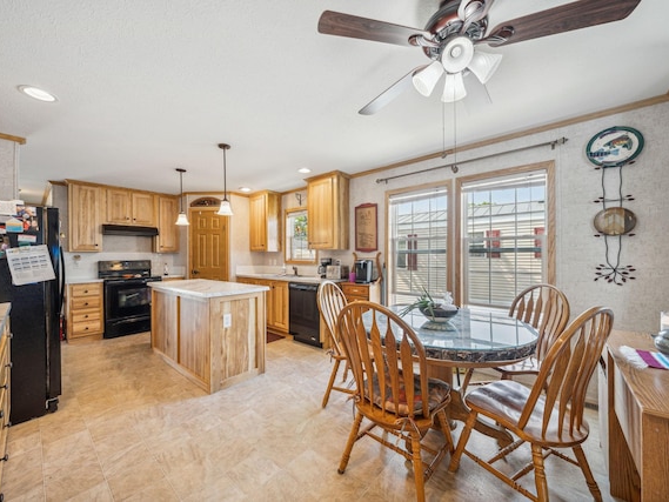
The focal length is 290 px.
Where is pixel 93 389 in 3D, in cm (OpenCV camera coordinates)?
(-227, 130, 267)

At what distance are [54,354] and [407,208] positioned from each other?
3843mm

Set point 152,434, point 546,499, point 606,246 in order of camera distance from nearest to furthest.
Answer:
1. point 546,499
2. point 152,434
3. point 606,246

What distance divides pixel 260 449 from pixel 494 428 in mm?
1501

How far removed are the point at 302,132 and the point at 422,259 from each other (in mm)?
2076

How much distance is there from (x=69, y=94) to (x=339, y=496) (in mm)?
3207

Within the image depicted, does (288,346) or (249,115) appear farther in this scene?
(288,346)

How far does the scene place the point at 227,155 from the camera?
3.46 meters

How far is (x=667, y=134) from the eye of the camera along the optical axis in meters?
2.22

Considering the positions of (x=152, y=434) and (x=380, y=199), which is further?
(x=380, y=199)

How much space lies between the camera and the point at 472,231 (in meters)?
3.22

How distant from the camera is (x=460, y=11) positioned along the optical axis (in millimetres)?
1184

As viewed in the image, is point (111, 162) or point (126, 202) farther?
point (126, 202)

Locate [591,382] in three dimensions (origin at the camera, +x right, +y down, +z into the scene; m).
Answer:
(2.28, 1.17, 2.55)

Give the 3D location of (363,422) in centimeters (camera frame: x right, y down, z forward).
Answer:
(23, 133, 222)

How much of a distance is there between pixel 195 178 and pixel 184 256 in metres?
1.89

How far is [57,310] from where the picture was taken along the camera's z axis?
2362mm

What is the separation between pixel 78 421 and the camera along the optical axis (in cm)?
217

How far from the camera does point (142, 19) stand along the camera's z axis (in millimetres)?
1447

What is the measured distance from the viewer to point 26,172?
155 inches

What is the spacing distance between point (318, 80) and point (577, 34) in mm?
1513

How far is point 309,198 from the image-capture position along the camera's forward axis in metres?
4.49

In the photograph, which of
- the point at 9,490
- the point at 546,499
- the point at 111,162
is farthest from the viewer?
the point at 111,162
